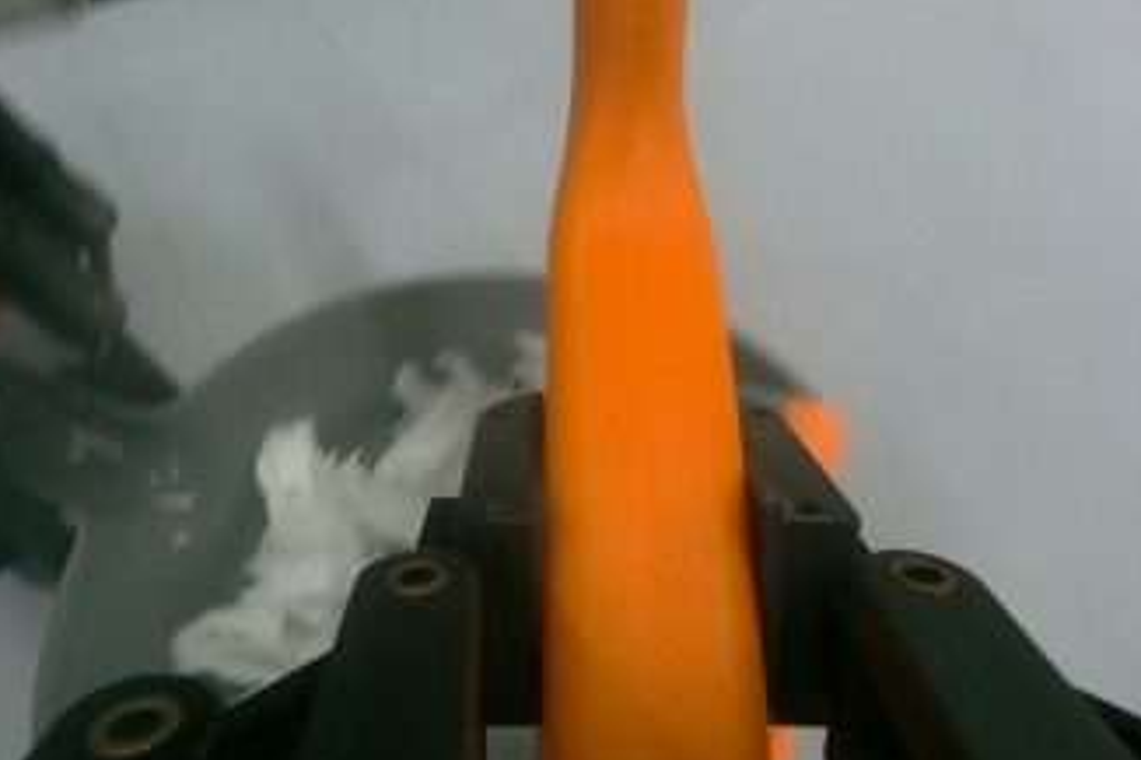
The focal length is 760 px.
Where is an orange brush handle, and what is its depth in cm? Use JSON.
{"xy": [652, 705], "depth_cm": 7.4}
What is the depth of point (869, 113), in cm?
27.9
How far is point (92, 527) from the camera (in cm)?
16.8
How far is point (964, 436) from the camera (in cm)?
20.6
